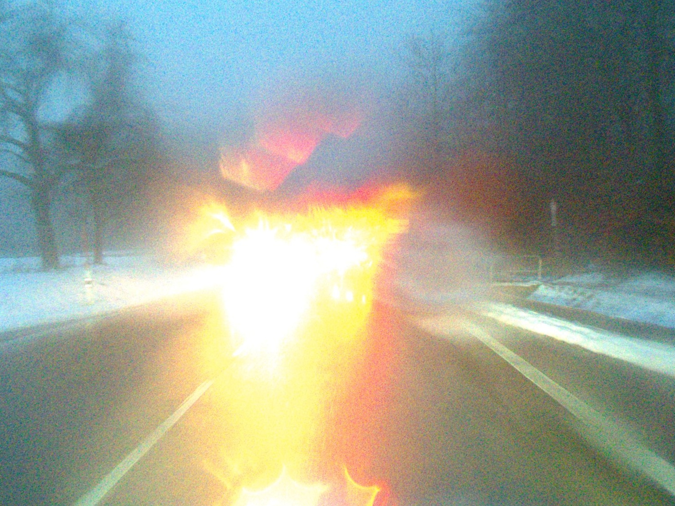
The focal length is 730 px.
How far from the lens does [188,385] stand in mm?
8189

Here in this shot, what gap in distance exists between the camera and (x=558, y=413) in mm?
6487

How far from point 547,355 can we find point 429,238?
62386 millimetres

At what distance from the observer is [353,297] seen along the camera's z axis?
33.1 metres

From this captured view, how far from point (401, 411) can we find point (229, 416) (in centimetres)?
161

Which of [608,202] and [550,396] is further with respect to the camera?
[608,202]

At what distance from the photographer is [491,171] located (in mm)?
35445

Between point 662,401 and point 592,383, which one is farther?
point 592,383

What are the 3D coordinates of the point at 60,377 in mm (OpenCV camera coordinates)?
(-3341, 1428, 8890)

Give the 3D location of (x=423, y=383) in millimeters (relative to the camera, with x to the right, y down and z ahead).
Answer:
(978, 1421, 8282)

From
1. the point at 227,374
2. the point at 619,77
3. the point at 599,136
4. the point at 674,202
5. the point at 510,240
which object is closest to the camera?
the point at 227,374

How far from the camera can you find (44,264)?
26.3m

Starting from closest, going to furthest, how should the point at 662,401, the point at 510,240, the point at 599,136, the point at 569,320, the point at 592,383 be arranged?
the point at 662,401 → the point at 592,383 → the point at 569,320 → the point at 599,136 → the point at 510,240

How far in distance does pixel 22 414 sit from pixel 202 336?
6083mm

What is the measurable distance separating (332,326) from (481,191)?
884 inches

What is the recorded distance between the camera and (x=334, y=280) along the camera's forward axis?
32.9 meters

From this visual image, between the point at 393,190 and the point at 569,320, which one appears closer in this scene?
the point at 569,320

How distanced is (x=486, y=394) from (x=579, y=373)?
2.04 m

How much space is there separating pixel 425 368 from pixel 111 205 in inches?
1105

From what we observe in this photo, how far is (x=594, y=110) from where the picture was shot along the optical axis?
85.9 feet

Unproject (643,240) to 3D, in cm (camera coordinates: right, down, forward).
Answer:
(900, -36, 2109)

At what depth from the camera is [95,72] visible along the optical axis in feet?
82.4

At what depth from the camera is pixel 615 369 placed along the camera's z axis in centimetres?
939
